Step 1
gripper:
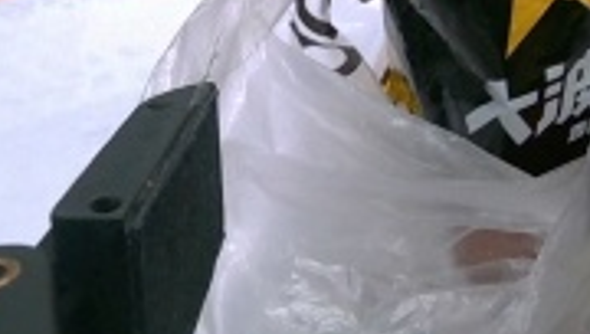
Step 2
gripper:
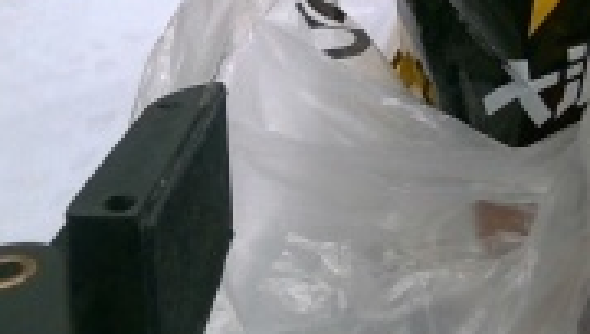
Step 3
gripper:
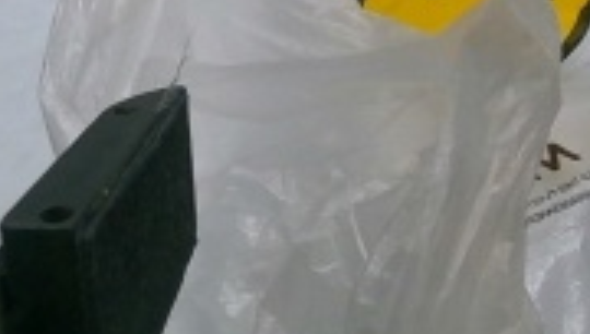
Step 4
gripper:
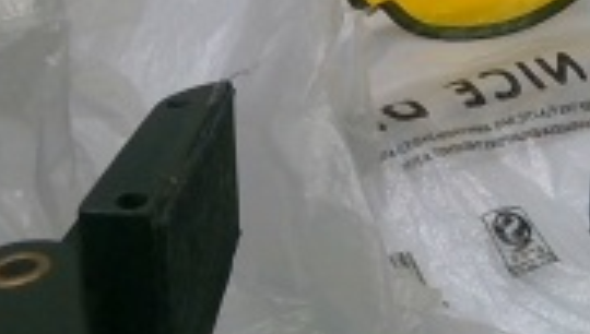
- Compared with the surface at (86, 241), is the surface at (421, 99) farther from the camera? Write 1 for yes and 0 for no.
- 1
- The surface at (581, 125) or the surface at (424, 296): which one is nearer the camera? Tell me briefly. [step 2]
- Looks like the surface at (581, 125).
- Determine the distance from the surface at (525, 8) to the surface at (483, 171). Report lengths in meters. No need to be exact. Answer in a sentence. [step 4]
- It comes to 0.09 meters.
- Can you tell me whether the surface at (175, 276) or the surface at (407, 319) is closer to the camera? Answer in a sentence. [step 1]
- It looks like the surface at (175, 276) is nearer.
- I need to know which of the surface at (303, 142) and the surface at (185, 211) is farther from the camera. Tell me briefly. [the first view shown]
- Farther: the surface at (303, 142)
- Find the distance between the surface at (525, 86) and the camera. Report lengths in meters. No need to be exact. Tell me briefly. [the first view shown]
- Roughly 0.18 meters from the viewpoint.
